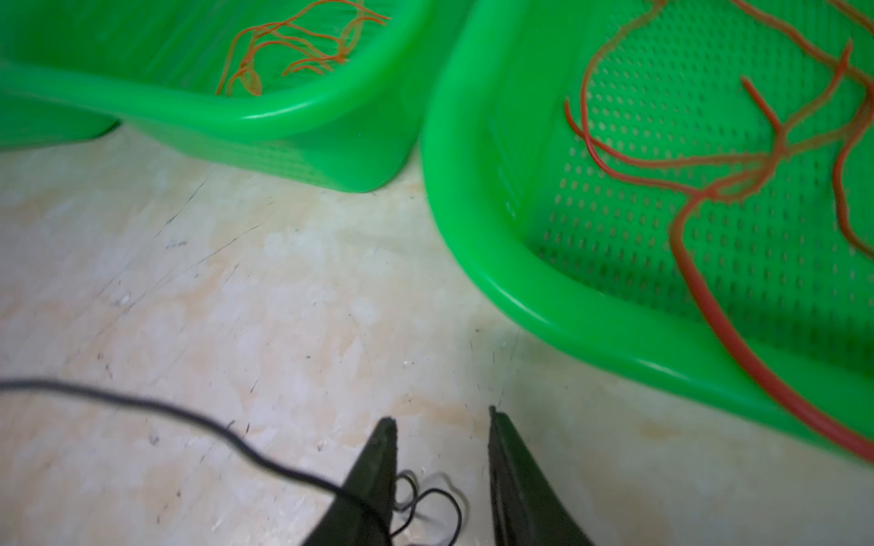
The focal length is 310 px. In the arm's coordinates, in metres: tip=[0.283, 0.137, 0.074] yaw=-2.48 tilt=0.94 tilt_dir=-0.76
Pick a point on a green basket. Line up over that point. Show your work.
Green basket: pixel (556, 235)
Spot straight below the gripper: (465, 438)
Offset right in the image ≈ 0.057 m
Offset up in the image ≈ 0.099 m
Image right, in the arm's axes = (cos(yaw), sin(yaw)) = (cos(-2.48), sin(-2.48)) = (-0.789, -0.614)
Image up, in the arm's axes = (-sin(yaw), cos(yaw)) = (0.614, -0.789)
Move = offset right × image right + offset up × image up = 0.057 × (-0.789, -0.614) + 0.099 × (0.614, -0.789) = (0.016, -0.113) m
New position = tip + move = (0.283, 0.137) + (0.016, -0.113) = (0.299, 0.024) m
Length of the move = √(0.016² + (-0.113)²) = 0.114 m
Lined up to begin with (within 0.02 m)? 0.114 ≥ 0.02, so no
